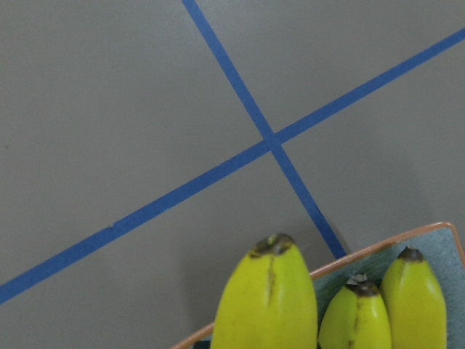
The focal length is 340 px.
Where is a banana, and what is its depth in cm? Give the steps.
Position in the image: (267, 310)
Opposite edges: (223, 291), (314, 291)
Span in the image = 314 - 223 = 91 px
Actual span ≈ 4.1 cm
Depth = focal length * actual span / span in the image = 340 * 4.1 / 91 = 15.3 cm
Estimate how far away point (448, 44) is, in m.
0.34
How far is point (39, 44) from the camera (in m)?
0.24
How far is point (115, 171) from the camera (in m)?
0.24
